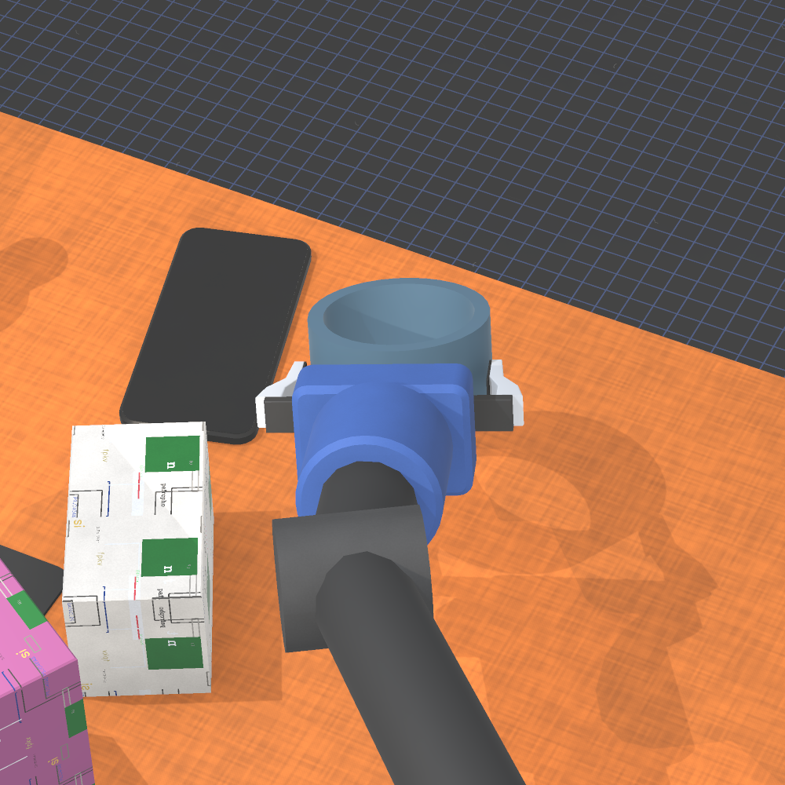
Measured from the camera, the surface at (671, 47) is 3.35 meters away.
Depth comparison of the surface at (242, 412) and the surface at (327, 465): the farther is the surface at (242, 412).
The photo places the phone located at (217, 332) at a depth of 1.74 meters.
The real-world distance between the phone located at (217, 332) and the box located at (140, 559) is approximately 0.24 meters.
distance from the surface at (365, 500) to the surface at (327, 465) is roughly 0.04 meters
From the lens, the box located at (140, 559) is about 1.53 meters away.
